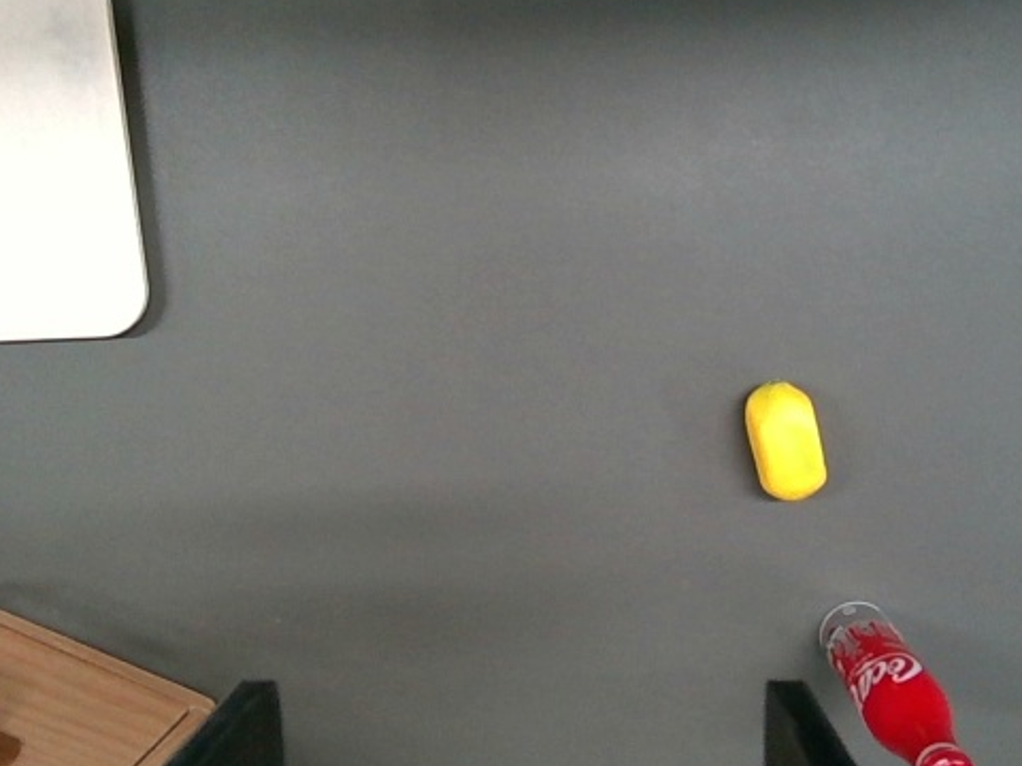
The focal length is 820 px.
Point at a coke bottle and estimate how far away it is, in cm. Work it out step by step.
Position in the image: (899, 696)
Endpoints: (870, 731), (935, 683)
Size in pixels = √((935 − 870)² + (731 − 683)²) = 81 px
Real size ≈ 4.9 cm
Depth = focal length × real size ÷ size in pixels = 820 × 4.9 ÷ 81 = 49.6 cm
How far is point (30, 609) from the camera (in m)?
0.622
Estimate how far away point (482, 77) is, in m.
0.546
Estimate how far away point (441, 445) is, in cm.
59.1
